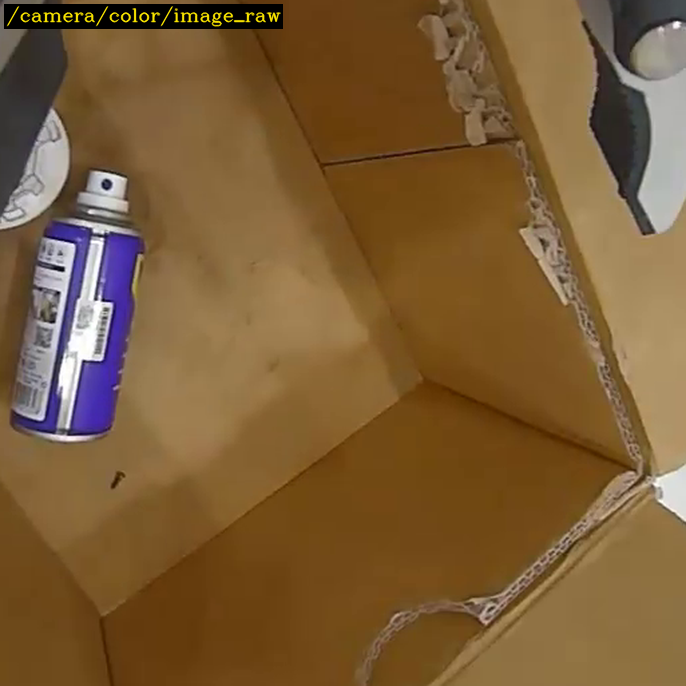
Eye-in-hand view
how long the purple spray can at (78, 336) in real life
close to 4.6 inches

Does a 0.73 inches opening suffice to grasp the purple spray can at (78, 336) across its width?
no

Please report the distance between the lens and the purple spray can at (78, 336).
10.7 inches, roughly.

